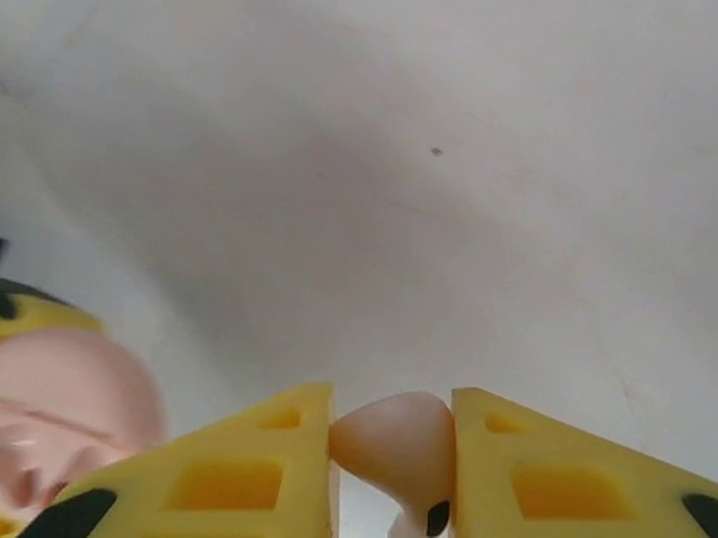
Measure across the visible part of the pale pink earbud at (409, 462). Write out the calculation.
Actual span ≈ 1.8 cm
Edge pixels: (371, 404), (448, 522)
Span in pixels = sqrt((448 - 371)^2 + (522 - 404)^2) = 141 px
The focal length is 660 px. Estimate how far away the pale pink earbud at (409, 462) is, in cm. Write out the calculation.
Distance from the camera = focal length * actual span / span in pixels = 660 * 1.8 / 141 = 8.4 cm
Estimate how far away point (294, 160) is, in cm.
30.0
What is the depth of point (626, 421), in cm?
20.8
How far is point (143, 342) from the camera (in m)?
0.30
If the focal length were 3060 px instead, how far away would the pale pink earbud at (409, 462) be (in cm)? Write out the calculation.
Distance from the camera = focal length * actual span / span in pixels = 3060 * 1.8 / 141 = 39.1 cm
